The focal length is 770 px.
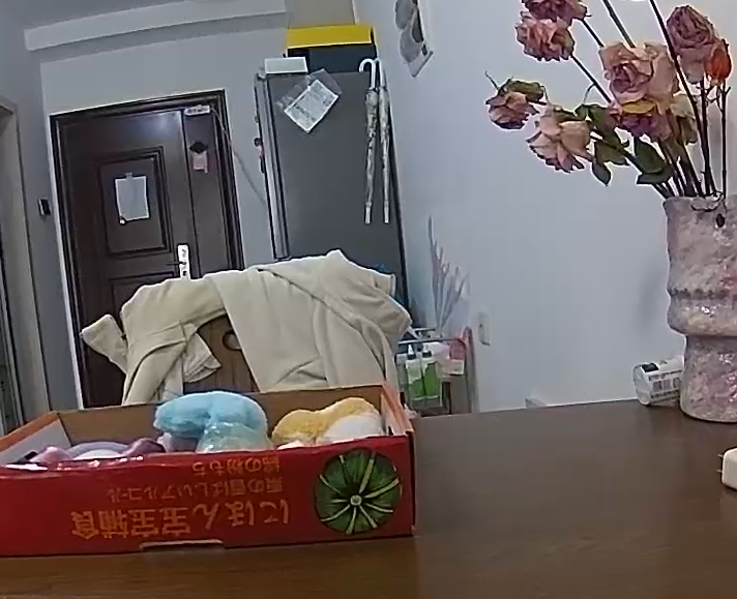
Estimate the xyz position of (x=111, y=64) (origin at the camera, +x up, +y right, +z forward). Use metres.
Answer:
(1.620, -1.629, 4.783)

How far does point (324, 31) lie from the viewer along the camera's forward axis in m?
3.42

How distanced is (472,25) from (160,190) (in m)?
3.41

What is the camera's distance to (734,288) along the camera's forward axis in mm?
748

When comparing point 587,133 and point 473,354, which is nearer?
point 587,133

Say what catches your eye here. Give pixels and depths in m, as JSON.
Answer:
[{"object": "shallow red cardboard box", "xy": [189, 514], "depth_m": 0.491}]

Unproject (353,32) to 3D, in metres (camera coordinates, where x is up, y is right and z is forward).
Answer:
(1.229, -0.028, 3.399)

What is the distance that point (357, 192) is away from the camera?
3.34 m

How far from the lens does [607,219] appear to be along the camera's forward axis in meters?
1.27

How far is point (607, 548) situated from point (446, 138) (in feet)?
6.58

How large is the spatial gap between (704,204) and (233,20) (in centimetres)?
444.4

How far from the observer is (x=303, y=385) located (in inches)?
53.42

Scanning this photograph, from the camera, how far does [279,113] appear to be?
128.86 inches

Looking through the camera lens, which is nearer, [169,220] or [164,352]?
[164,352]

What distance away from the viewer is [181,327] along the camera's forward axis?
137.4 centimetres

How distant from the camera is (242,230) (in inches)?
195.75

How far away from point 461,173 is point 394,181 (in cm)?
111.5

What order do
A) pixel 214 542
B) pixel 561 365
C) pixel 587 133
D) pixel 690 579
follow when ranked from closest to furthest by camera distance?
pixel 690 579, pixel 214 542, pixel 587 133, pixel 561 365
